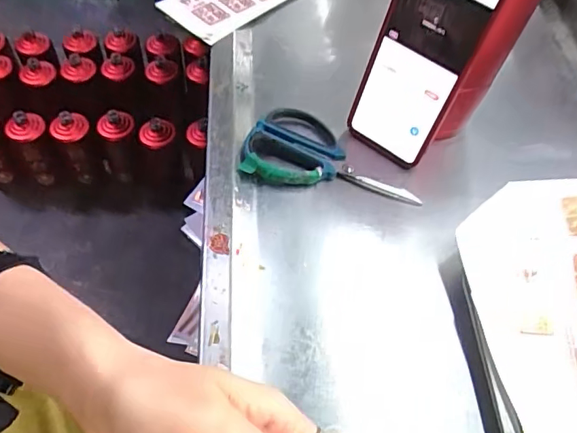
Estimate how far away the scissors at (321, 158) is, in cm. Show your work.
Edge pixels: (239, 172), (418, 197)
True size across the view ~ 16.7 cm
Size in the image = sqrt((418 - 239)**2 + (197 - 172)**2) = 181 px
Focal length ~ 500 px
Distance from the camera = focal length * true size / size in the image = 500 * 16.7 / 181 = 46.1 cm
